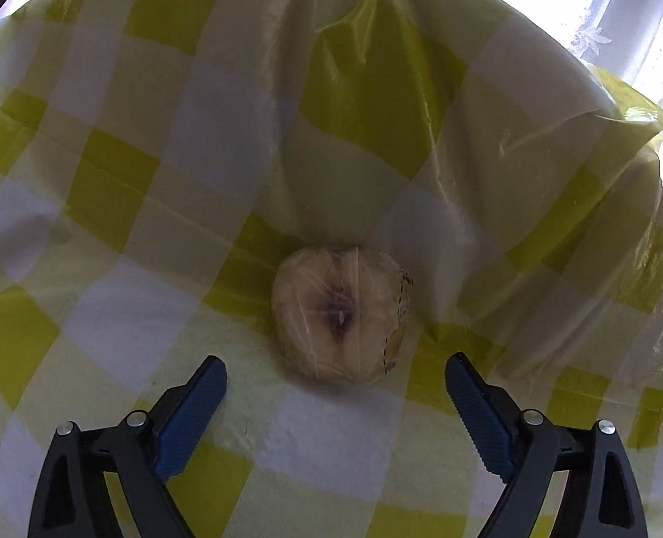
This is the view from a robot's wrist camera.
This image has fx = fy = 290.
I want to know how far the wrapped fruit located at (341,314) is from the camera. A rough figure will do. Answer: Approximately 12 centimeters
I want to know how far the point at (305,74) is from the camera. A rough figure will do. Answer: Approximately 9 centimeters
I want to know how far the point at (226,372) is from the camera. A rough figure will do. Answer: Approximately 11 centimeters
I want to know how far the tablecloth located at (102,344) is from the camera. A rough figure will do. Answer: Approximately 10 centimeters
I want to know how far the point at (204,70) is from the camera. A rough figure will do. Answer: Approximately 9 centimeters
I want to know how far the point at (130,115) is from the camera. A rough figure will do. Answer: Approximately 11 centimeters
